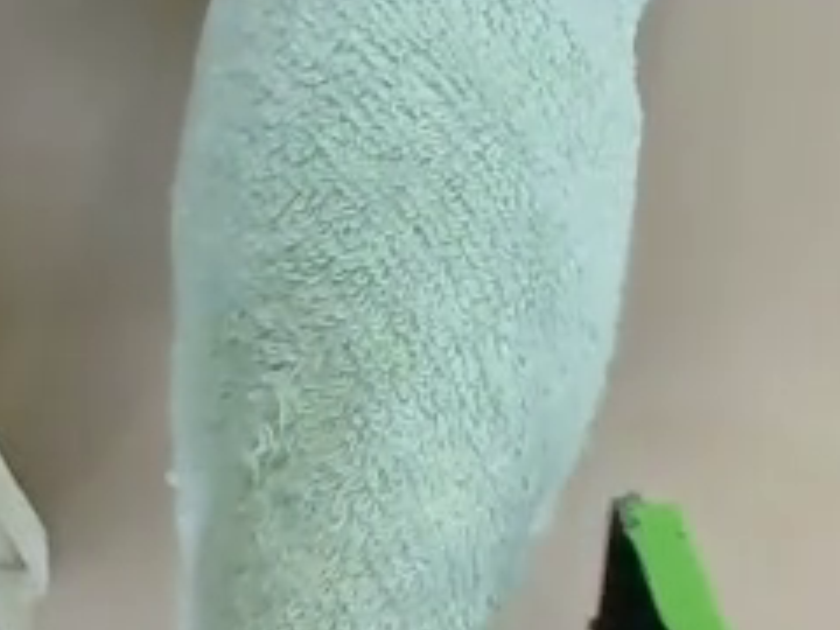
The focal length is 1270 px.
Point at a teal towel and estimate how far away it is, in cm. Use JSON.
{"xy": [446, 187], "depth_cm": 14.5}
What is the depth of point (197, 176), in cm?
16.5
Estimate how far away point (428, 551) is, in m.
0.12
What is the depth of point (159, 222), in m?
0.30
